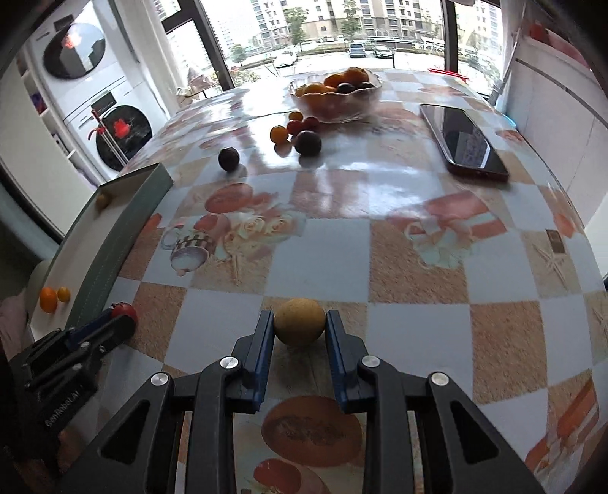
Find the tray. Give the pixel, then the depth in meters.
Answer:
[114,258], 0.194 meters

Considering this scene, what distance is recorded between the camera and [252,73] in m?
2.507

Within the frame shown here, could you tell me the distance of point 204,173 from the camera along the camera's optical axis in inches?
10.19

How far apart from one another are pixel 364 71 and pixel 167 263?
34.0 centimetres

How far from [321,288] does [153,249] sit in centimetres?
17.5

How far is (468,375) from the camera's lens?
0.092 m

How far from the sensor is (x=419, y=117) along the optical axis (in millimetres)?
238

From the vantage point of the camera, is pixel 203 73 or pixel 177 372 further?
pixel 203 73

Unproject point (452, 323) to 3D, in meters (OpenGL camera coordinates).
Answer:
(0.090, -0.037, -0.111)

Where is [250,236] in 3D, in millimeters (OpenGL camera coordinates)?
(-37, 18, -180)

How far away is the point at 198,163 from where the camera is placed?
0.917ft

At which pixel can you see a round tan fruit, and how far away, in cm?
[299, 328], 10.7 cm

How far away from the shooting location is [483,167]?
15.8cm

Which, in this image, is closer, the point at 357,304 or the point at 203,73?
the point at 357,304

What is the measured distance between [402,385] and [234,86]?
212.0 cm

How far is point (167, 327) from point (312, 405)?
11.8cm

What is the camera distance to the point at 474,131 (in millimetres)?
189

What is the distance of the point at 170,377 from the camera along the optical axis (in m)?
0.064

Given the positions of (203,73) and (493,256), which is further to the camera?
(203,73)
